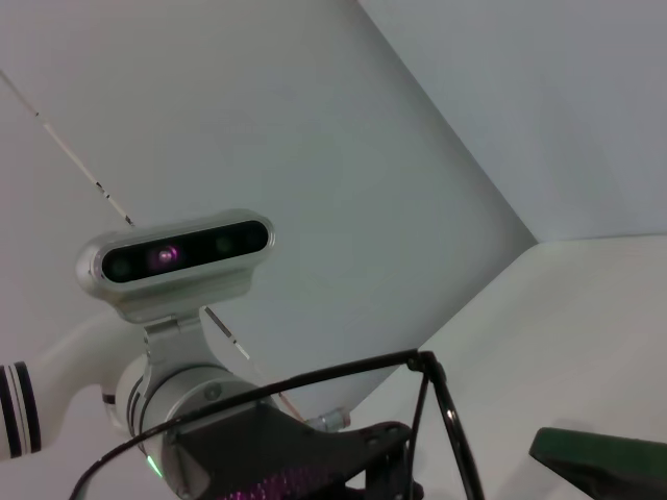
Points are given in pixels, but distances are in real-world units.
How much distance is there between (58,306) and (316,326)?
10.88 inches

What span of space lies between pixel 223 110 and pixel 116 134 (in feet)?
0.37

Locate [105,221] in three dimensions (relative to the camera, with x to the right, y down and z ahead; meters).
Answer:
(-0.242, -0.031, 0.654)

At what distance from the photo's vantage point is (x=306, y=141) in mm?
713

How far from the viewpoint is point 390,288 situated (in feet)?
2.49

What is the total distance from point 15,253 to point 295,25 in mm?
378

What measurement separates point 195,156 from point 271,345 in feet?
0.75

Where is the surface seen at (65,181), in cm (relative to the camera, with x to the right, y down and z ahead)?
(-27.6, -7.0, 63.8)

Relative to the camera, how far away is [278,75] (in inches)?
27.48

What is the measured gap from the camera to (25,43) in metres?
0.62

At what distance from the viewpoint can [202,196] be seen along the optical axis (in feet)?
2.23

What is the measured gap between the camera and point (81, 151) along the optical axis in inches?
25.13

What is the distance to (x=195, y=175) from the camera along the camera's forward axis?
674 mm

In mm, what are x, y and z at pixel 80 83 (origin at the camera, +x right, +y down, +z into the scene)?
(-260, -169, 639)

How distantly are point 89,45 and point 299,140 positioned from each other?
233 mm

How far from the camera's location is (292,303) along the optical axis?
72.6 cm

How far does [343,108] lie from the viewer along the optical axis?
72.4 centimetres

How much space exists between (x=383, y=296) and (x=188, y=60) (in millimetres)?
343
